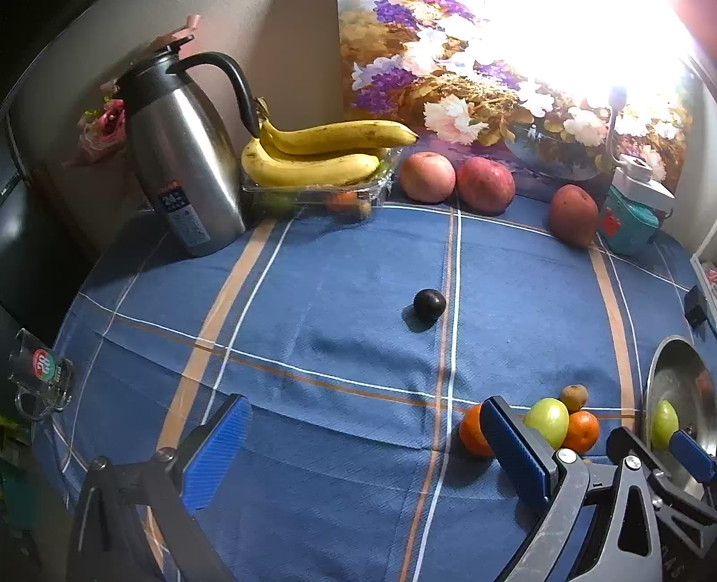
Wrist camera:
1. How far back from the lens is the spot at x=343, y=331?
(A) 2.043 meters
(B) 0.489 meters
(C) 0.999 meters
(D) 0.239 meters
(D) 0.239 meters
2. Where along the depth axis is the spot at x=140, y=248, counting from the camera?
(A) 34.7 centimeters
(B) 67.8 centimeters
(A) 34.7 centimeters
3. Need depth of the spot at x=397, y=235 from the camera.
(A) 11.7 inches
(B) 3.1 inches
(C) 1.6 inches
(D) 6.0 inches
(A) 11.7 inches
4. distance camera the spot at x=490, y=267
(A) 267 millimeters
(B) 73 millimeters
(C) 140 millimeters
(A) 267 millimeters
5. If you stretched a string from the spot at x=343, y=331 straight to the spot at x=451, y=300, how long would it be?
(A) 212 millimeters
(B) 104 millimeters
(B) 104 millimeters
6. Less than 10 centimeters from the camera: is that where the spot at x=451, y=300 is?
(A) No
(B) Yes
(A) No
